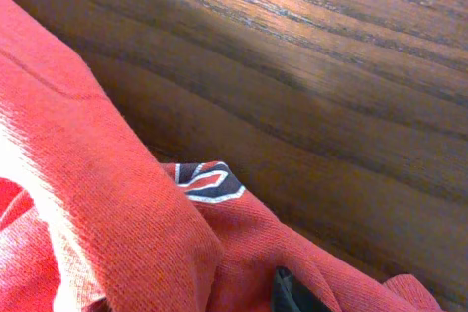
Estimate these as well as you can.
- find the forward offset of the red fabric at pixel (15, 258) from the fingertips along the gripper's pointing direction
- Around 0.8 cm to go.
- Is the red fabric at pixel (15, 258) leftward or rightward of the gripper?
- It's left for the red fabric at pixel (15, 258).
